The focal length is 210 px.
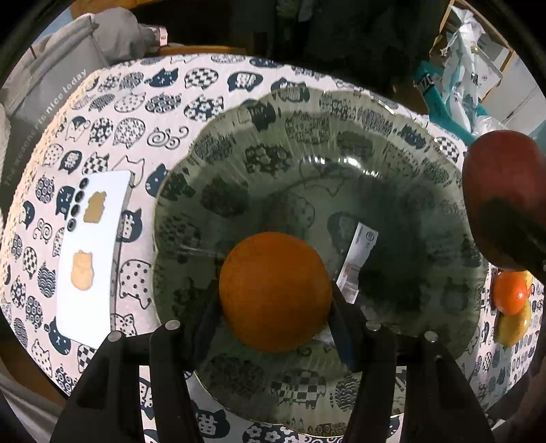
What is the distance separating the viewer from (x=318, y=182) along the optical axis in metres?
0.17

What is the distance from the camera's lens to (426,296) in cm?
14.1

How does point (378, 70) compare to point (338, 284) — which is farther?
point (378, 70)

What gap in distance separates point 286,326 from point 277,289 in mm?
18

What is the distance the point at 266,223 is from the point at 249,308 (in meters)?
0.09

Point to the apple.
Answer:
[505, 191]

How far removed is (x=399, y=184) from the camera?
0.565 ft

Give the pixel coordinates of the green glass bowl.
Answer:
[341, 143]

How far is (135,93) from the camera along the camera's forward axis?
171 mm

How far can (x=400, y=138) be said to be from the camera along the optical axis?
0.17m

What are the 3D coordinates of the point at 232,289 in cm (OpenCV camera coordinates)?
(-1.7, 2.6, 8.9)

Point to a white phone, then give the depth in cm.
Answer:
(92, 252), 12.6 cm

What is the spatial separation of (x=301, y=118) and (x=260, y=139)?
4.5 cm

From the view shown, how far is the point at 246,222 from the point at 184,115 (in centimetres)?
12.9

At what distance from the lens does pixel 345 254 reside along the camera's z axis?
15.5 cm

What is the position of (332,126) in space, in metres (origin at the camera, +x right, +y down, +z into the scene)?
(0.059, -0.100, 0.179)

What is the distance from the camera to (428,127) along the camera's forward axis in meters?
0.19

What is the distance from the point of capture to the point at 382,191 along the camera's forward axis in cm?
17.2

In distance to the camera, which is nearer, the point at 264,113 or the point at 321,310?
the point at 321,310

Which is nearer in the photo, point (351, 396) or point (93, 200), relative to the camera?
point (351, 396)
